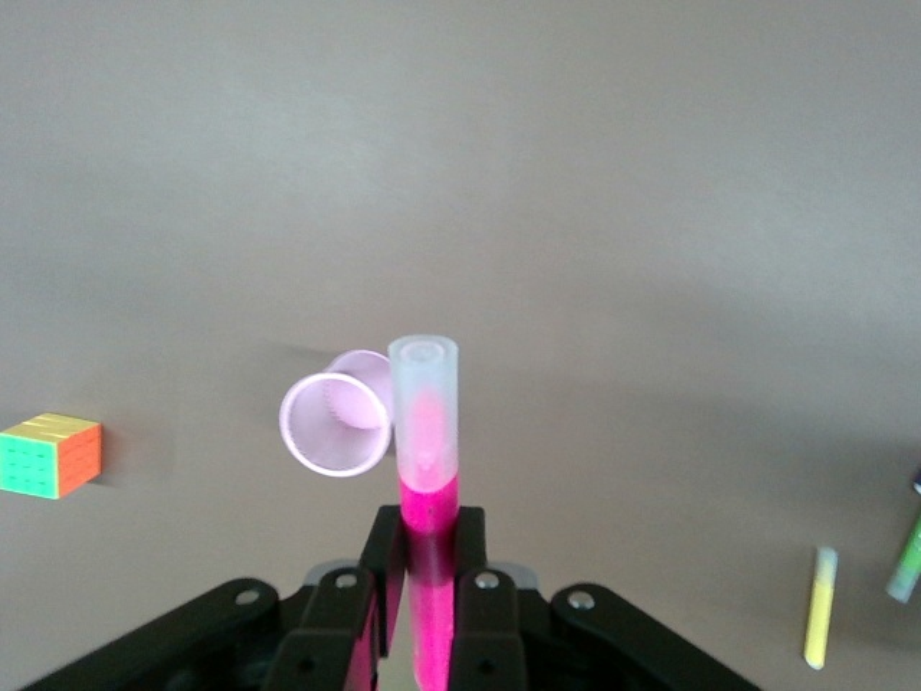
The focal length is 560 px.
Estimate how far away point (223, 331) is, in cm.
54.9
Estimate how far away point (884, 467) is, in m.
0.525
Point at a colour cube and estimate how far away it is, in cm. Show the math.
Location: (52, 452)
Edge pixels: (51, 413), (51, 497)
Apparent size = 497 - 413 = 84 px
Physical size ≈ 8.7 cm
Depth = focal length * physical size / apparent size = 560 * 8.7 / 84 = 58.0 cm
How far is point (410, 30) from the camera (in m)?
0.472
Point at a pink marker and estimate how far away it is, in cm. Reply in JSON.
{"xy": [423, 360], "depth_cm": 13.5}
